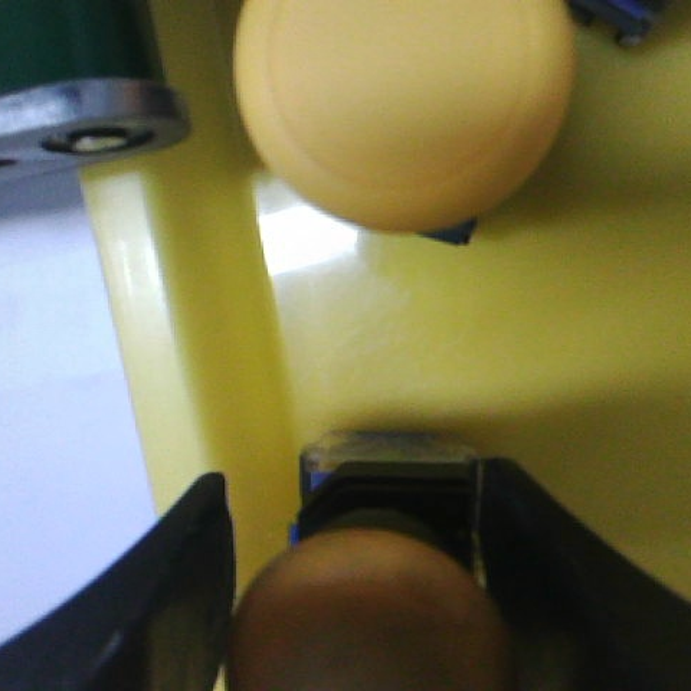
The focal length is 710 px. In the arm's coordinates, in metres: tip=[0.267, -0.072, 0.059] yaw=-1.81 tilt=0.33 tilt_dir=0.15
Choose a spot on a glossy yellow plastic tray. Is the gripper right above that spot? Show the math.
Glossy yellow plastic tray: pixel (615, 341)
Going straight down, the gripper lands at: (367, 523)
Error right in the image ≈ 0.049 m
Error up in the image ≈ 0.025 m
Image right, in the arm's axes = (cos(yaw), sin(yaw)) = (cos(-1.81), sin(-1.81)) = (-0.237, -0.972)
Image up, in the arm's axes = (-sin(yaw), cos(yaw)) = (0.972, -0.237)
Move = error right × image right + error up × image up = 0.049 × (-0.237, -0.972) + 0.025 × (0.972, -0.237) = (0.013, -0.054) m
Target = tip + move = (0.267, -0.072) + (0.013, -0.054) = (0.280, -0.126) m
Distance to move = √(0.013² + (-0.054)²) = 0.056 m
Lined up (within 0.02 m)? 0.056 ≥ 0.02, so no
